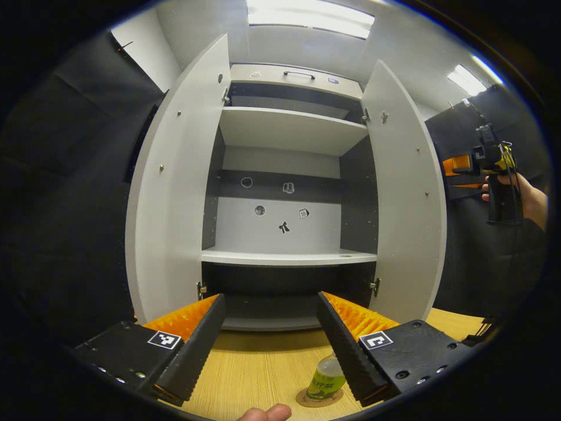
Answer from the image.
The distance of pixel (273,180) from the white cabinet at (285,257) is about 0.35 m.
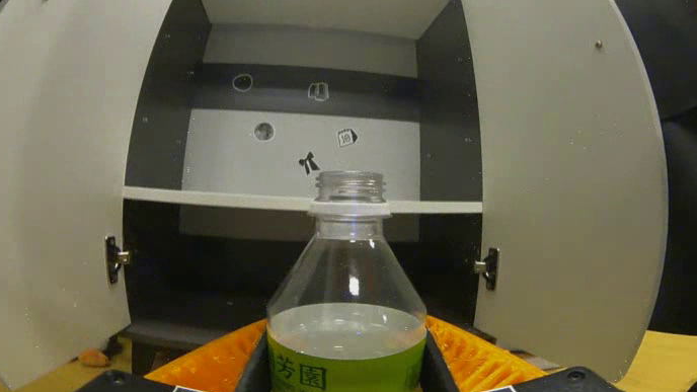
The distance of pixel (305,151) from pixel (495,366) is about 0.57 m.
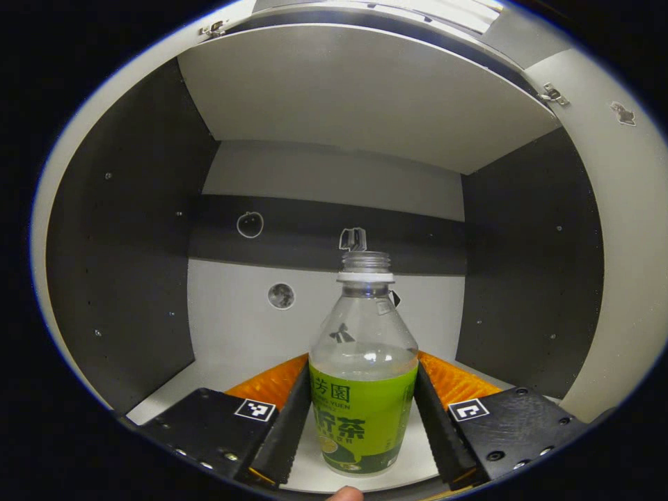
The distance of pixel (380,386) from pixel (349,102) is about 0.31 m.
